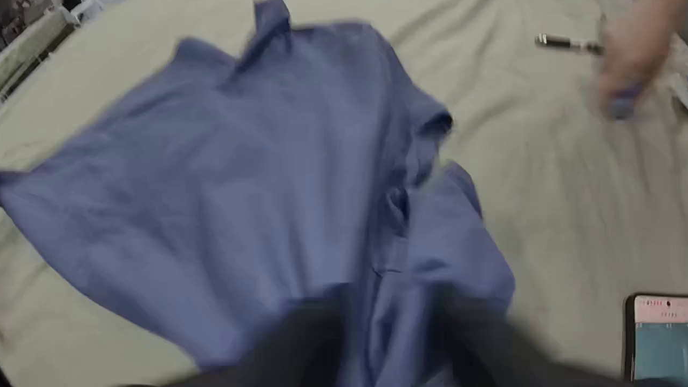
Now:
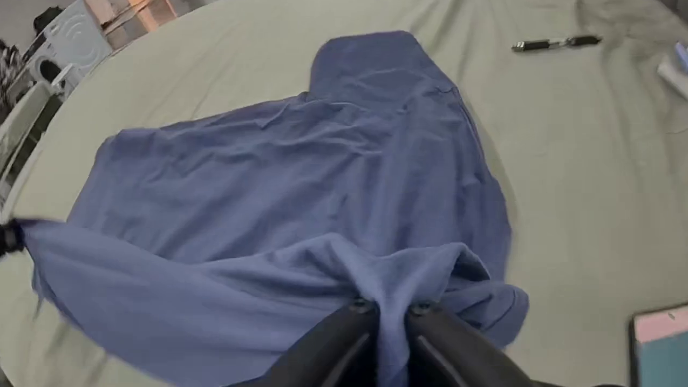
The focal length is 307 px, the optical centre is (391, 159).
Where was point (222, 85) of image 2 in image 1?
[245, 25]
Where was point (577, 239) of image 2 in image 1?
[581, 211]
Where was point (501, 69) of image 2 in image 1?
[522, 55]
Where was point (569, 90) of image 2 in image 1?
[584, 85]
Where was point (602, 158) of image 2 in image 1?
[610, 146]
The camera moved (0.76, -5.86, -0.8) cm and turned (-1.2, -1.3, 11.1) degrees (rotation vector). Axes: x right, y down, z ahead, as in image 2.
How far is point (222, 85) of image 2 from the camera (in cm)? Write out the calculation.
Same point in image 1: (245, 25)
Lens distortion: too large to triangulate
Depth by eye ≈ 44.9 cm
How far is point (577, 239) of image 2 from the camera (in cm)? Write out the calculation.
Same point in image 1: (581, 211)
Lens distortion: too large to triangulate
Depth by eye ≈ 21.4 cm
